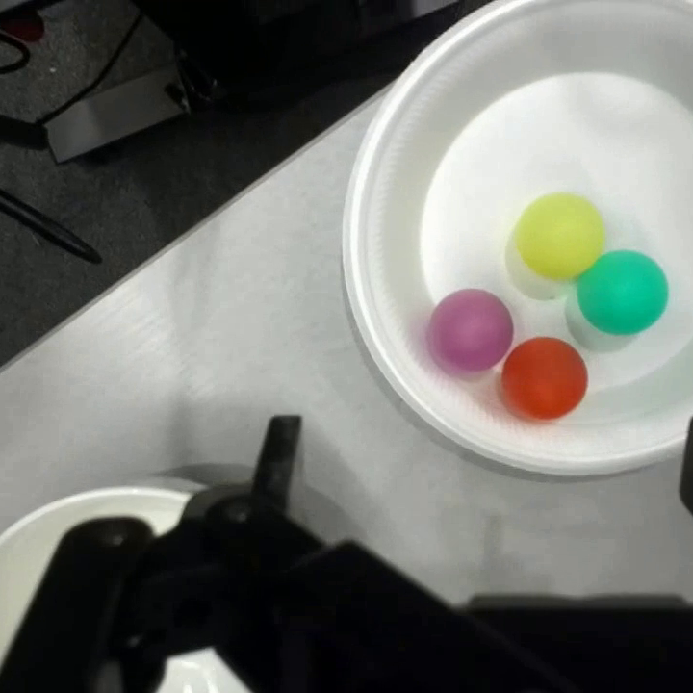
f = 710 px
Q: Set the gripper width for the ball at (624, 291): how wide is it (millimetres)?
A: Approximately 39 mm.
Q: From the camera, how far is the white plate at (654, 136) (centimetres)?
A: Estimated at 33.6 cm.
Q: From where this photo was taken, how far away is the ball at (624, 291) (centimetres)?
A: 31.6 cm.
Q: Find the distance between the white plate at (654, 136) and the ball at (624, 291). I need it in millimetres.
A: Close to 81 mm.
